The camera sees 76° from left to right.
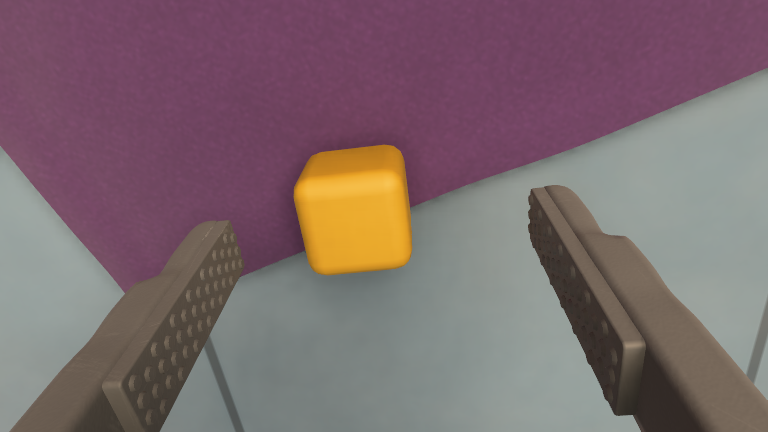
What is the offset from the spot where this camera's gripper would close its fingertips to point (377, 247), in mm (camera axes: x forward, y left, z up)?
(14, 1, -6)

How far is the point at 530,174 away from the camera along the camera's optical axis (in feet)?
0.58

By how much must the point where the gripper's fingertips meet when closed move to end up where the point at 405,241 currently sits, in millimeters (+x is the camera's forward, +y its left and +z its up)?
(15, -8, -4)

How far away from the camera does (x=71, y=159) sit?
0.18 m

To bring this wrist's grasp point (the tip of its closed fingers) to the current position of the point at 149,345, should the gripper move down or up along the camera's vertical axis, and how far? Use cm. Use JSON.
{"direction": "down", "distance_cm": 2.1}

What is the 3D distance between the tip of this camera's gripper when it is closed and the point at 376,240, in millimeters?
13

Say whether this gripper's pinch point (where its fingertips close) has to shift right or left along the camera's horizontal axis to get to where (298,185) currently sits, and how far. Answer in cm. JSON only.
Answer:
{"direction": "left", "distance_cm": 2.4}

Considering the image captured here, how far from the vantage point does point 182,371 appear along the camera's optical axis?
0.328ft

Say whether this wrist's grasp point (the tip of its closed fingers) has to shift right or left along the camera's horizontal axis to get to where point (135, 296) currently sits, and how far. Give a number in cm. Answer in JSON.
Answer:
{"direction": "left", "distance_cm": 5.2}

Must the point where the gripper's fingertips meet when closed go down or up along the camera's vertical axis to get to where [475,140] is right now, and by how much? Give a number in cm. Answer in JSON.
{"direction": "up", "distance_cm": 3.0}

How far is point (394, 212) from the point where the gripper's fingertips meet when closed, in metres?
0.01

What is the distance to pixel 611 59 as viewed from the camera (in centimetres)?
15.6

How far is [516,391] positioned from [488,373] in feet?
0.06

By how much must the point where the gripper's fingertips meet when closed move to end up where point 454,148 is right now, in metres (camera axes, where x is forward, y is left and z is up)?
(0.035, -0.026, 0.027)

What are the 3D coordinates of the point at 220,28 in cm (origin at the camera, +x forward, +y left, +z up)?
(15.5, 5.2, 6.0)

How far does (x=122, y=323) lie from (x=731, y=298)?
0.22 m

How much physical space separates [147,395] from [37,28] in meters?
0.13

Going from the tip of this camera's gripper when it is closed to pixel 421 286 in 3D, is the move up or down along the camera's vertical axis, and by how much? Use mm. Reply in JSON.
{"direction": "down", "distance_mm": 26}

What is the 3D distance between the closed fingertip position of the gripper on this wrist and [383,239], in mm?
13

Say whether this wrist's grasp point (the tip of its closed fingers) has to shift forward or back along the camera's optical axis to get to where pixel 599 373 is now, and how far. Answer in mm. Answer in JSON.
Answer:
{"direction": "back", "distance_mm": 50}
